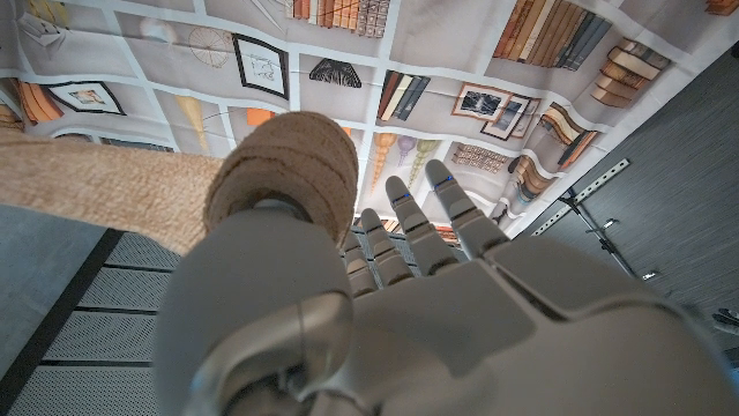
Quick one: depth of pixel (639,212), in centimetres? Around 131.9 cm
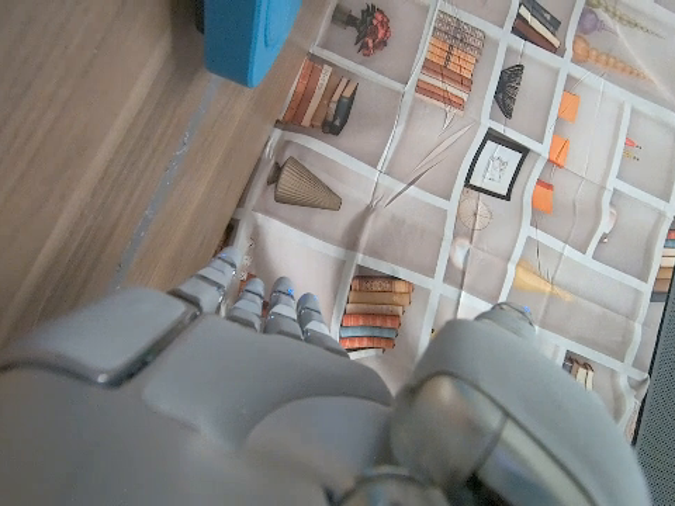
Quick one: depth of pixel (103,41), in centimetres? Around 14.4 cm
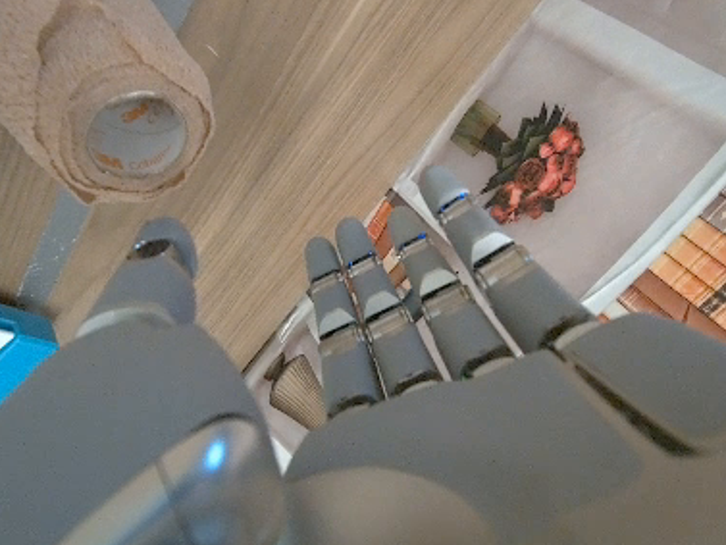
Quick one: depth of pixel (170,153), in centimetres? Around 15.7 cm
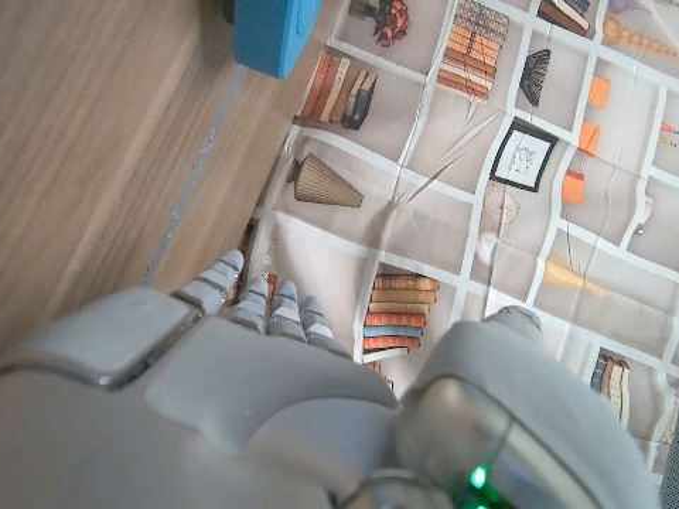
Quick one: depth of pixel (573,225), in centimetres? Around 61.0 cm
